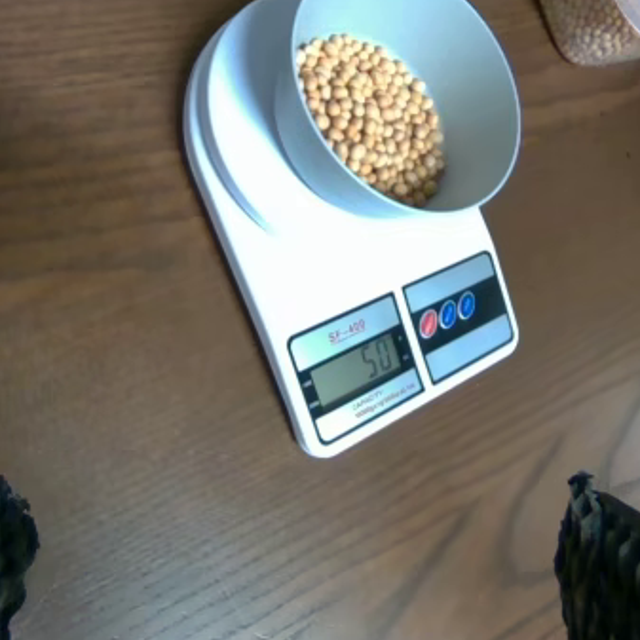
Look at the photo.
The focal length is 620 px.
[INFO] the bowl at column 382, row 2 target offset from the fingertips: right by 3.9 centimetres, then up by 7.3 centimetres, then forward by 26.0 centimetres
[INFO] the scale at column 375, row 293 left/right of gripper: right
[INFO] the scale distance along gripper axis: 21.6 centimetres
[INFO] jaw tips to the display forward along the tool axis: 19.7 centimetres
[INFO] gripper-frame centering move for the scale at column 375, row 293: right by 3.8 centimetres, then down by 6.1 centimetres
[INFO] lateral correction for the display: right by 3.5 centimetres
